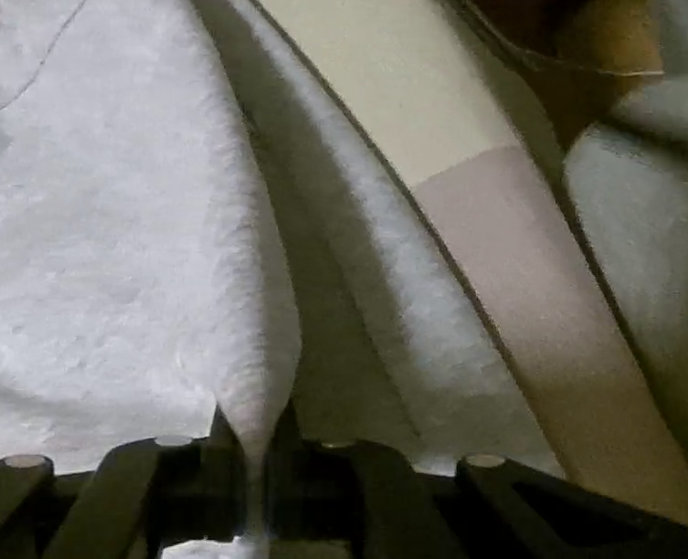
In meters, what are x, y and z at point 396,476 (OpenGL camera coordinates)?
(0.008, -0.028, -0.095)

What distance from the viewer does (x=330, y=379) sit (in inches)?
6.90

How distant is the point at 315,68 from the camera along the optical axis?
0.714 ft

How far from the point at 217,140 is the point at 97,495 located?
133mm

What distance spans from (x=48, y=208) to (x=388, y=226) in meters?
0.14

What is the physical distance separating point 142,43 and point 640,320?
19.1 cm

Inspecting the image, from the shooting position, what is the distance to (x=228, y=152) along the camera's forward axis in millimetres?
192

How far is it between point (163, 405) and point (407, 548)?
134mm

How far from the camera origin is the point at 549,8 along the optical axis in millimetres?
640

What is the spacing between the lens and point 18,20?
297 mm

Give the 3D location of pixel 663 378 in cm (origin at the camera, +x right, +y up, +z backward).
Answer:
(7.9, -2.5, -15.4)

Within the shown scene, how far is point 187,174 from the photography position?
20.4cm

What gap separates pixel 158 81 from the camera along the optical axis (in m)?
0.22

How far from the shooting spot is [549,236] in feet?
0.55

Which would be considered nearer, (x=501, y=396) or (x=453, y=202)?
(x=501, y=396)

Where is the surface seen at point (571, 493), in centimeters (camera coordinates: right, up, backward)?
(3.2, -3.0, -8.8)

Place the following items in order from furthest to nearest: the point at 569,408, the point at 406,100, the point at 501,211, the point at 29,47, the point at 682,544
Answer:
1. the point at 29,47
2. the point at 406,100
3. the point at 501,211
4. the point at 569,408
5. the point at 682,544

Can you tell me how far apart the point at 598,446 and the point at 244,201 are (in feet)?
0.36

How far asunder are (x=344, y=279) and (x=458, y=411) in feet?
0.16

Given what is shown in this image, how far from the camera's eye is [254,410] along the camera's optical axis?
12.4 cm

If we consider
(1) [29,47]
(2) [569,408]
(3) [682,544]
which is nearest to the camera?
(3) [682,544]

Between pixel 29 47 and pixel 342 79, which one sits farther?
pixel 29 47

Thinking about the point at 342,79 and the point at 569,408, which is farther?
the point at 342,79
